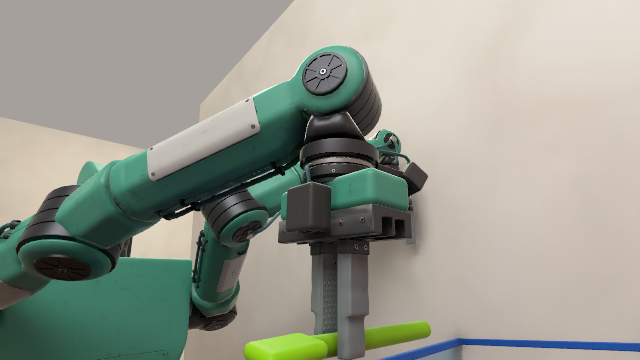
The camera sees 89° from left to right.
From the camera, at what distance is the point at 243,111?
0.298 metres

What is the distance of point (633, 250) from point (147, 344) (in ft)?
2.859

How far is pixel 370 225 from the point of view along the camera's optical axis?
0.720 feet

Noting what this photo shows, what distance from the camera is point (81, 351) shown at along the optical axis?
59.8 centimetres

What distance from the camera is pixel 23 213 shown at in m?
1.945

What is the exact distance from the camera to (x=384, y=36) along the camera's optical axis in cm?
94.9

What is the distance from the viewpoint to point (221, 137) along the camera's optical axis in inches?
11.80

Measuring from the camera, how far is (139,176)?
326mm

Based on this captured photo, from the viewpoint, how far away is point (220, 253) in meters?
0.605

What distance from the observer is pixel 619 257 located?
1.614 feet

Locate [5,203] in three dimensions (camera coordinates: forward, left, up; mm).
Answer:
(1906, 1840, -137)

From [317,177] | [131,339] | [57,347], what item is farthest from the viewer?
[131,339]

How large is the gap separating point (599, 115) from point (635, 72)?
0.077 metres

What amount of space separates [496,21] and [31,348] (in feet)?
3.569

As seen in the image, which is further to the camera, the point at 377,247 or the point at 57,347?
the point at 377,247

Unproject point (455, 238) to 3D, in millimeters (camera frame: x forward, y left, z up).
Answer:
(683, -284, -123)

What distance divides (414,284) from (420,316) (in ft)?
0.219

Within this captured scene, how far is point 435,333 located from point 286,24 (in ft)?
4.214

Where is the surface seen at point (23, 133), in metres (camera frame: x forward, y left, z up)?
(2.063, 1.878, 0.294)

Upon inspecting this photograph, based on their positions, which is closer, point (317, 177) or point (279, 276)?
point (317, 177)

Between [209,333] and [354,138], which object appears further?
[209,333]

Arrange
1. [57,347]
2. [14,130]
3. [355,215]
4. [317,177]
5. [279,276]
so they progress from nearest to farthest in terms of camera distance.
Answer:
1. [355,215]
2. [317,177]
3. [57,347]
4. [279,276]
5. [14,130]

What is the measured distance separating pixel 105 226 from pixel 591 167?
706 mm
